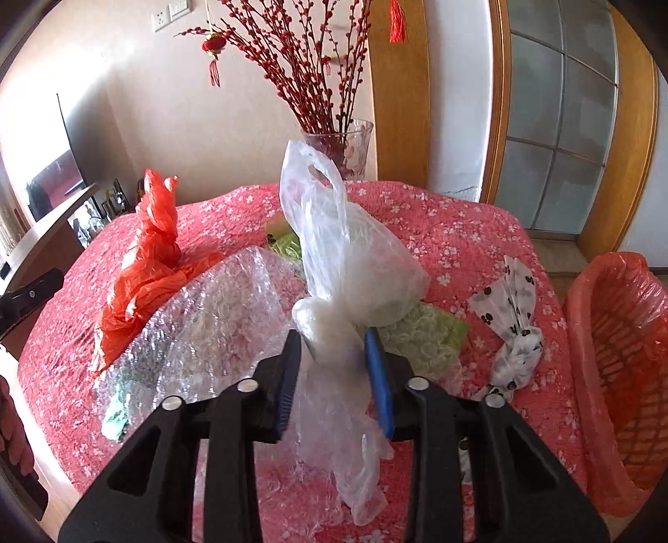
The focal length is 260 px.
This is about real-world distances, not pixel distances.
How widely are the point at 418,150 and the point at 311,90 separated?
43.2 centimetres

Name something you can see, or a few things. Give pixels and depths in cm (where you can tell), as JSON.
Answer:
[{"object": "orange basket", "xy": [618, 376]}, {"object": "green packet", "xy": [430, 334], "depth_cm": 14.5}, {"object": "spotted white wrapper", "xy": [514, 330], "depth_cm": 13.5}, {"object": "clear plastic bag", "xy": [347, 251]}, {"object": "table", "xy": [459, 234], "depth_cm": 21.7}]

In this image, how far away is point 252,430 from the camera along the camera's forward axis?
0.203 feet

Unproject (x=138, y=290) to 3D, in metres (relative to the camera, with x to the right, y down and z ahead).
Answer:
(-0.157, 0.015, 0.163)

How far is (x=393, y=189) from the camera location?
0.866 ft

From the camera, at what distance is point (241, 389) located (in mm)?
72

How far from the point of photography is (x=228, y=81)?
0.588 metres

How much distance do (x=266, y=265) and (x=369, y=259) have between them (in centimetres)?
6.3

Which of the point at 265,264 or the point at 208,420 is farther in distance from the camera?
the point at 265,264

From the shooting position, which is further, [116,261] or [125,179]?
[125,179]

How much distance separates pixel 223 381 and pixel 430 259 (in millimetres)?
171

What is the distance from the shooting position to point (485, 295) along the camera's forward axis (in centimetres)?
15.7

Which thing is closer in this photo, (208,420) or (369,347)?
(208,420)

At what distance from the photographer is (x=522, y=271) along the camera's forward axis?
164mm

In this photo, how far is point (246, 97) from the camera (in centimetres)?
63.2

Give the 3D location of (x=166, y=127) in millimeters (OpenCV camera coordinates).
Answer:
(-623, -537, 698)

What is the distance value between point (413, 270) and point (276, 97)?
0.732m

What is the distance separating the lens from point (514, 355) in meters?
0.120
